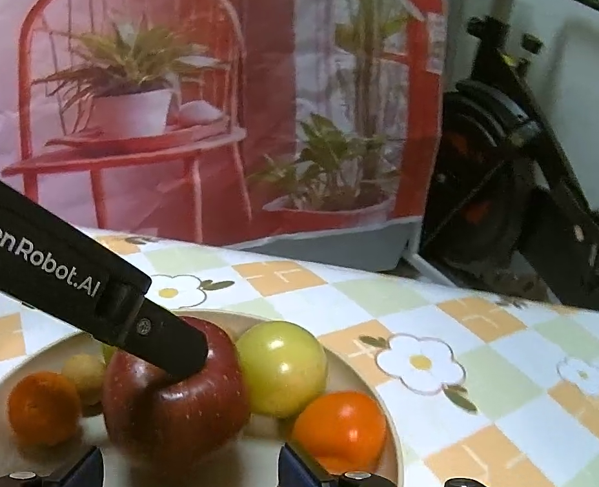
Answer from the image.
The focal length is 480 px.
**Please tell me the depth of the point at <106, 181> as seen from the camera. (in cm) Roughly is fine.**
84 centimetres

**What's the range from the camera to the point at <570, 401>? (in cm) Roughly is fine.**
26 centimetres

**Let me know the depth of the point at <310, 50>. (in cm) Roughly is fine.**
93 centimetres

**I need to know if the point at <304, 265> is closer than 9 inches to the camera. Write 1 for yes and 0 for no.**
0

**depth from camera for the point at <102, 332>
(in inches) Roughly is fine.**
4 inches

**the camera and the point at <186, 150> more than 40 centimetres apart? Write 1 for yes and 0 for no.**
1

